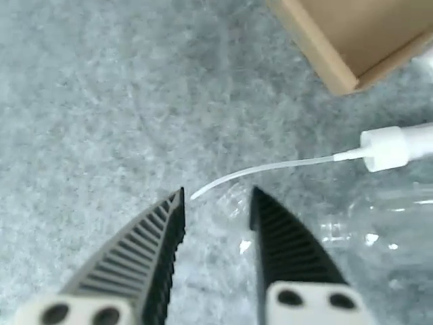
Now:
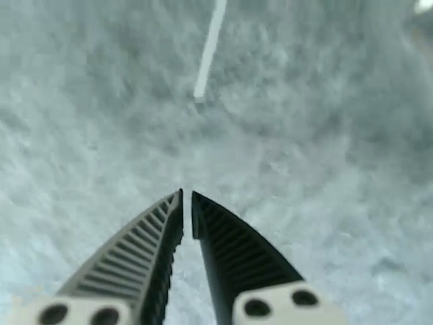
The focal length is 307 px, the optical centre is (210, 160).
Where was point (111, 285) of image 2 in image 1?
on the gripper
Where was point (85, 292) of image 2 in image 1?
on the gripper
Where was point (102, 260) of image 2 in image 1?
on the gripper
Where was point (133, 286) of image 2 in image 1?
on the gripper
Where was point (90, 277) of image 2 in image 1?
on the gripper
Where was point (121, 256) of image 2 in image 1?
on the gripper
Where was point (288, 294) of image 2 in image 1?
on the gripper
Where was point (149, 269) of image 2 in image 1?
on the gripper
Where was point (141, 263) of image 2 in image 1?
on the gripper
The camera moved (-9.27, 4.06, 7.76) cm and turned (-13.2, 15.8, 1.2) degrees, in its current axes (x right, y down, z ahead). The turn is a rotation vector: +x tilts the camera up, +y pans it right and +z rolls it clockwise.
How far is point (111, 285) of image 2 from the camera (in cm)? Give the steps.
Match in image 1: it moves with the camera, so can't triangulate
Depth by eye ~ 8.4 cm
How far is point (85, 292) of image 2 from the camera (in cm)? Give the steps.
Match in image 1: it moves with the camera, so can't triangulate
Depth by eye ~ 8.1 cm
